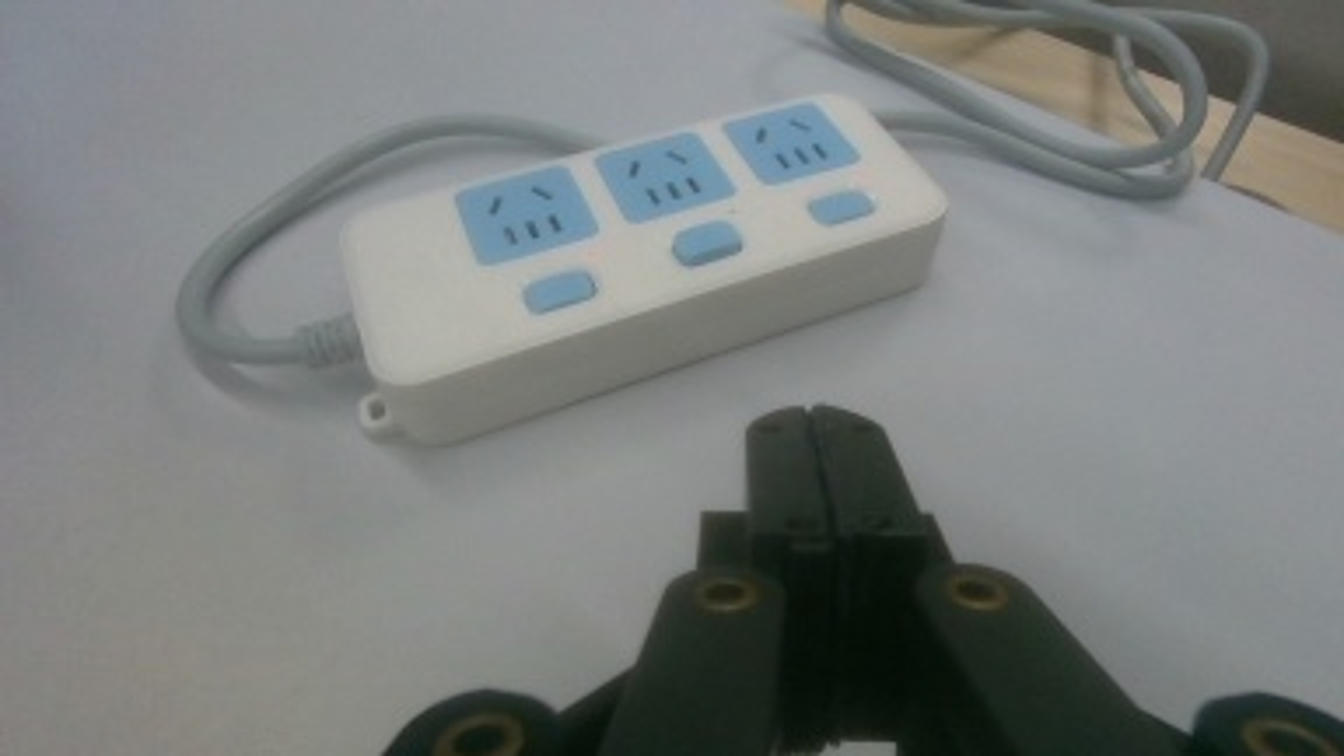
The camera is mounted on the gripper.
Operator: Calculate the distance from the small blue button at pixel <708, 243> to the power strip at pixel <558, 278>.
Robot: Approximately 4.2 cm.
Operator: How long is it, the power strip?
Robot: Approximately 16.7 cm.
